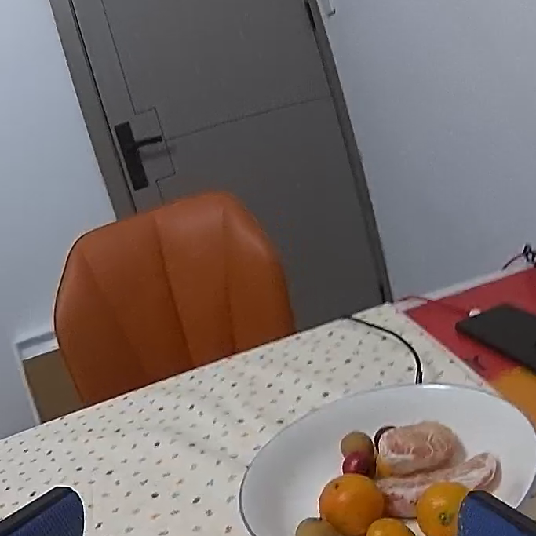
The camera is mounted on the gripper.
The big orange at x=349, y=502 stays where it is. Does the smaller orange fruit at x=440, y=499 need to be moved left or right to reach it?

Left

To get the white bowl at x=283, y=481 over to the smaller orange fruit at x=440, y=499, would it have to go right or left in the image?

Right

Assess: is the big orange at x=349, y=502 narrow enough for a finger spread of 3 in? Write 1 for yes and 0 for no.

1

